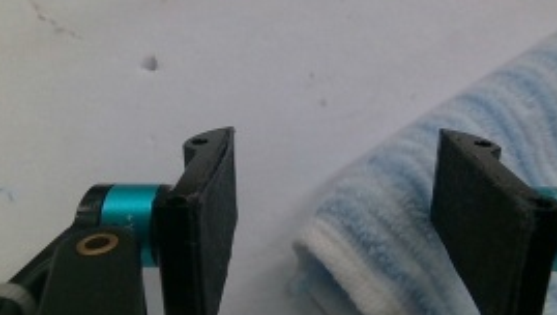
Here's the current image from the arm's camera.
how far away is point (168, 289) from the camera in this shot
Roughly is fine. around 7 centimeters
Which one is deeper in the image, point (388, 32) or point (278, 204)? point (388, 32)
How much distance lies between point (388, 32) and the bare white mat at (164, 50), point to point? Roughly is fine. around 8 centimeters
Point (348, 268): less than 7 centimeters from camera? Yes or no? no
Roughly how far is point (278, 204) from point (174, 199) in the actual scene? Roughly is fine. around 6 centimeters
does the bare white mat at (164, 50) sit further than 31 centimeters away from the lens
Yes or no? no
